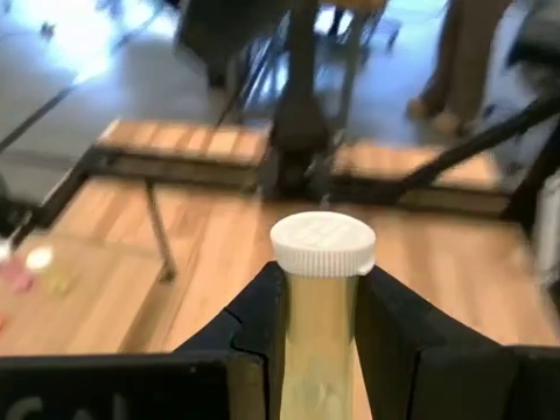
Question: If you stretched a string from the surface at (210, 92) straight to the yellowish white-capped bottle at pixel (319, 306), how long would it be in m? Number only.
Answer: 2.72

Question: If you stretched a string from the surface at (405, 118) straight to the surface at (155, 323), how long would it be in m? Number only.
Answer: 2.28

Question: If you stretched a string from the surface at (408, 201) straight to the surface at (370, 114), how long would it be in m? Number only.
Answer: 1.94

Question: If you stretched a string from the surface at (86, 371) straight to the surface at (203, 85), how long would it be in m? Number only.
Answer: 2.87

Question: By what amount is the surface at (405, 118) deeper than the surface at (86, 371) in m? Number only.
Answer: 2.38

